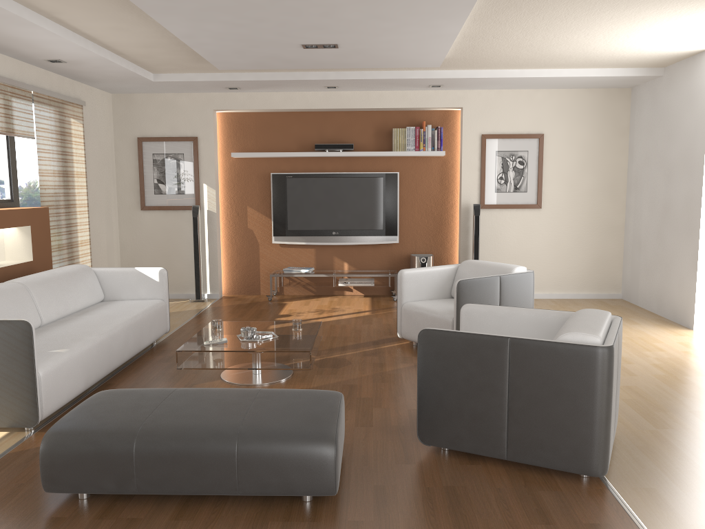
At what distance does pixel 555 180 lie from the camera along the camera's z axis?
24.1 ft

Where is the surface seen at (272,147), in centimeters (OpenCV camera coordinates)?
(-100, -147, 765)

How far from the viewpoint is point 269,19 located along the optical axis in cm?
419

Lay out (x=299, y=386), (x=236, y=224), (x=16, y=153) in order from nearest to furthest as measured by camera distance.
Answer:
(x=299, y=386) → (x=16, y=153) → (x=236, y=224)

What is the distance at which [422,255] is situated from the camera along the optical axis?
7.60m

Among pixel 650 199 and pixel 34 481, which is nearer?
pixel 34 481

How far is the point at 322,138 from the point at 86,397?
4.55 meters

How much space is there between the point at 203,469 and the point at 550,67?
5.47 meters

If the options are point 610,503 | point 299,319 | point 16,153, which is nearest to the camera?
point 610,503

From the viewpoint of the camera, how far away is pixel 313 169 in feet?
25.2

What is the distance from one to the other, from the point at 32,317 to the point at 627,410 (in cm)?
405

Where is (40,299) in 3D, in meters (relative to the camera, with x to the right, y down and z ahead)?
(-2.31, 0.26, 4.52)

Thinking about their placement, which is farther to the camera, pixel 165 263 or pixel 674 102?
pixel 165 263

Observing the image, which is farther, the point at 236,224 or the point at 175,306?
the point at 236,224

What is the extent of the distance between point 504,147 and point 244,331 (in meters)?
4.37

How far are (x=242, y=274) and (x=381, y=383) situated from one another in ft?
13.1

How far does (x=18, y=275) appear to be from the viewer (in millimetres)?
5268

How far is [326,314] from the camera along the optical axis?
6644 millimetres

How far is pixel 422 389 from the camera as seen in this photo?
311 centimetres

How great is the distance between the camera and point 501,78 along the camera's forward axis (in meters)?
6.52

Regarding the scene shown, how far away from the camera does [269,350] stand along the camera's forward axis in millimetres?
4025

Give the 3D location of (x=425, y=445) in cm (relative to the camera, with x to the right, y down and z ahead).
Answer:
(39, 96, 324)

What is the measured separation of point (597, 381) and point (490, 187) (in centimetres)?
491
